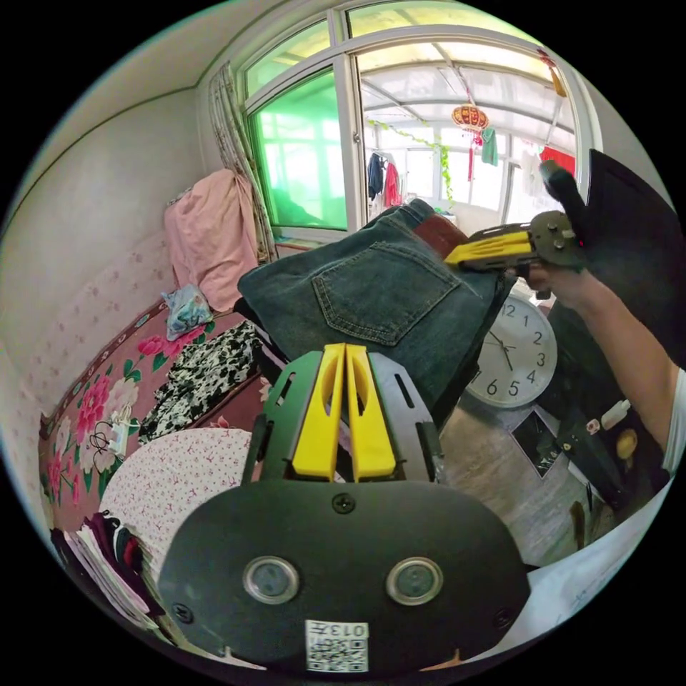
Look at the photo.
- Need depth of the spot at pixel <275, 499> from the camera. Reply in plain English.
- Roughly 4.5 cm.
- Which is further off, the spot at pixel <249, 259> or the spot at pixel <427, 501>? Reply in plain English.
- The spot at pixel <249, 259> is more distant.
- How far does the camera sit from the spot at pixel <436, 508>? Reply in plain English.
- Roughly 4.2 cm.
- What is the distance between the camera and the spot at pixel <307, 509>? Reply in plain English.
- Looks like 4.4 cm.
